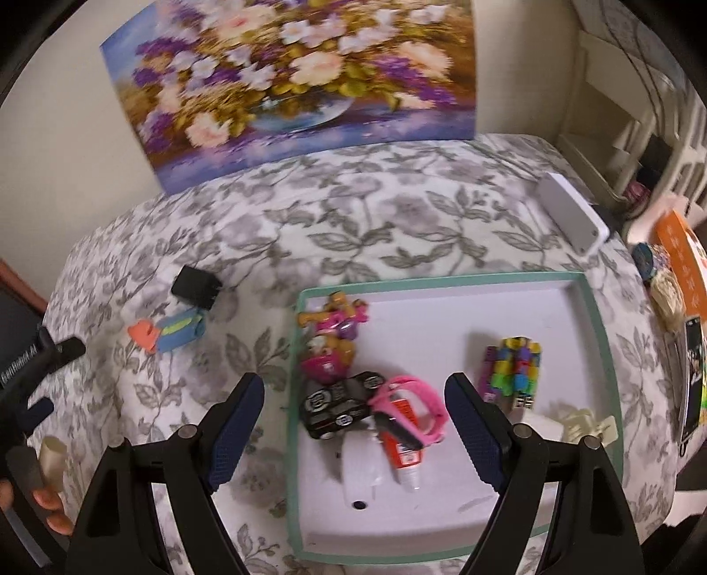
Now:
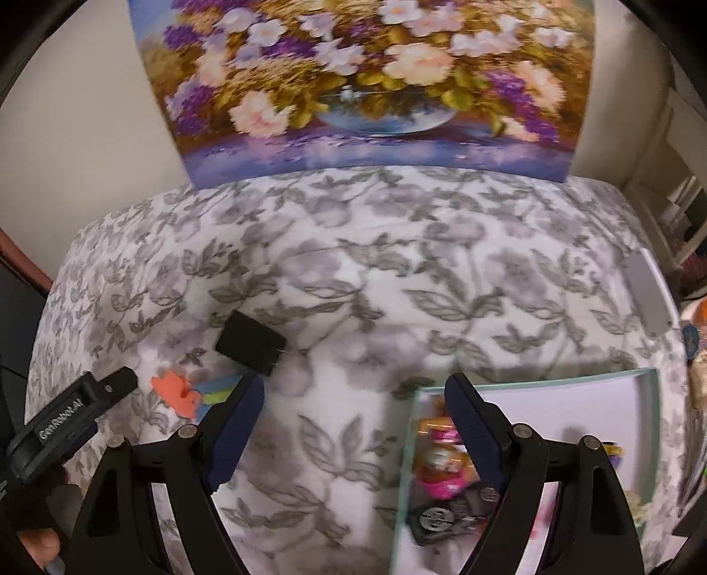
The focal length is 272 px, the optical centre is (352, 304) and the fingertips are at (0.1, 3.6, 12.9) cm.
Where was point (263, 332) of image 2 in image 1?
[205, 277]
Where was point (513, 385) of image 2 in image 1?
[388, 285]
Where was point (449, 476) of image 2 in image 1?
[324, 356]
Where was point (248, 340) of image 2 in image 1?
[194, 284]
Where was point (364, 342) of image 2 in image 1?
[274, 274]
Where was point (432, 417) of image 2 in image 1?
[313, 312]
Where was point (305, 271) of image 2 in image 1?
[237, 234]
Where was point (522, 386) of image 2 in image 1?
[396, 284]
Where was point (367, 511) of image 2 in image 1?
[274, 411]
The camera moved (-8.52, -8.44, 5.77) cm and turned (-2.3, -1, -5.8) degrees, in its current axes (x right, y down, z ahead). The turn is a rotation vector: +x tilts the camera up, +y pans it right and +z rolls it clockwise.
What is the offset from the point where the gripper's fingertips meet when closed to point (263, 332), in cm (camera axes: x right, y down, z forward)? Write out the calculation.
Match in image 1: (205, 277)
Lens distortion: too large to triangulate
Depth by eye ≈ 21.7 cm
Right of the camera ≈ -7.3 cm
Down from the camera ≈ 2.4 cm
Offset = (right, down, depth) - fingertips = (-7.3, 2.4, 21.7) - (0.1, 3.6, 12.9) = (-7.4, -1.2, 8.8) cm
Between the fingers? no
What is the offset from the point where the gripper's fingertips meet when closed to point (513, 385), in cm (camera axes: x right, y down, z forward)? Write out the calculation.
Match in image 1: (388, 285)
Lens distortion: too large to triangulate
Depth by eye ≈ 17.4 cm
Right of the camera ≈ 12.3 cm
Down from the camera ≈ 6.2 cm
Offset = (right, down, depth) - fingertips = (12.3, 6.2, 17.4) - (0.1, 3.6, 12.9) = (12.2, 2.6, 4.5) cm
Between the fingers? no
